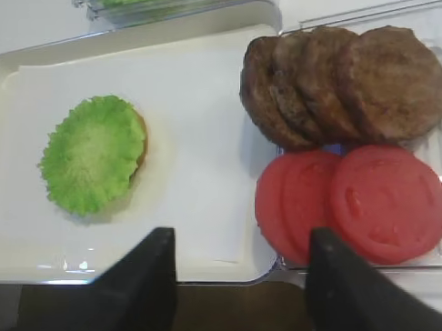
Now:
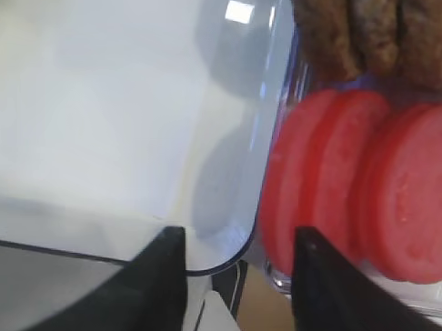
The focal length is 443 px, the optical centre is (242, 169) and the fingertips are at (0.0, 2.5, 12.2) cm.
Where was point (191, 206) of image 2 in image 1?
[252, 252]
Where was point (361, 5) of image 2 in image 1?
[282, 107]
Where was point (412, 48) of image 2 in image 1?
[319, 119]
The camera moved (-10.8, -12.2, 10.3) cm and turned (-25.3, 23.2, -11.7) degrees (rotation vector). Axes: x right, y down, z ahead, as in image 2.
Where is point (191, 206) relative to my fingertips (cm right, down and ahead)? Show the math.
Match in image 1: (252, 252)
Lens distortion: small
Corrected for the turn = (252, 252) rotated by (25.3, -23.2, 11.7) degrees = (63, 30)
Disparity in y = 30 - 206 = -176 px
Pixels from centre = 30 - 169 = -139 px
Depth = (focal length * move down - pixels from centre * move ahead) / disparity = (443 * (-12.2) - (-139) * 10.3) / (-176) = (-5404.6 - (-1431.7)) / (-176) = -3972.9 / (-176) = 22.6 cm
Right of the camera = (x - centre x) * depth / focal length = (191 - 242) * 22.6 / 443 = -2.6 cm
Down from the camera = (y - centre y) * depth / focal length = (206 - 169) * 22.6 / 443 = 1.9 cm
From the fingertips = (right, down, depth) - fingertips = (-2.6, 1.9, 22.6) - (0.0, 2.5, 12.2) = (-2.6, -0.6, 10.4) cm
Is that point where the fingertips would close? no
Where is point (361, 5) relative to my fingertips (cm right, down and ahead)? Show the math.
Match in image 1: (282, 107)
Lens distortion: small
Corrected for the turn = (282, 107) rotated by (25.3, -23.2, 11.7) degrees = (125, -140)
Disparity in x = 125 - 361 = -236 px
Pixels from centre = 125 - 242 = -117 px
Depth = (focal length * move right - pixels from centre * move ahead) / disparity = (443 * (-10.8) - (-117) * 10.3) / (-236) = (-4784.4 - (-1205.1)) / (-236) = -3579.3 / (-236) = 15.2 cm
Right of the camera = (x - centre x) * depth / focal length = (361 - 242) * 15.2 / 443 = 4.1 cm
Down from the camera = (y - centre y) * depth / focal length = (5 - 169) * 15.2 / 443 = -5.6 cm
From the fingertips = (right, down, depth) - fingertips = (4.1, -5.6, 15.2) - (0.0, 2.5, 12.2) = (4.1, -8.1, 3.0) cm
Is that point where the fingertips would close? no
